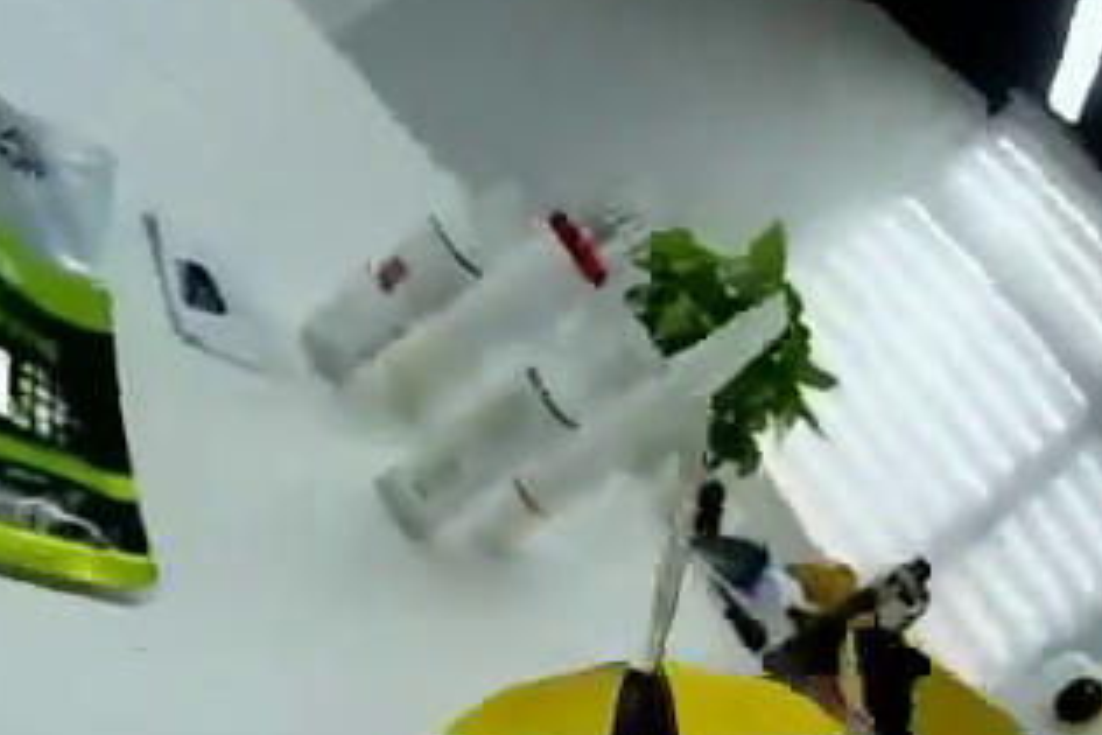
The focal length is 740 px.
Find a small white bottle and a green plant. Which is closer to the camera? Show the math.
Small white bottle: pixel (544, 404), depth: about 28.1 cm
Green plant: pixel (690, 285), depth: about 106.6 cm
Depths: 28.1 < 106.6
Answer: small white bottle
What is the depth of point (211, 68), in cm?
40.3
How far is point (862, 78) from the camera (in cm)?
284.5
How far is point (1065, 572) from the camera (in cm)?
211.3
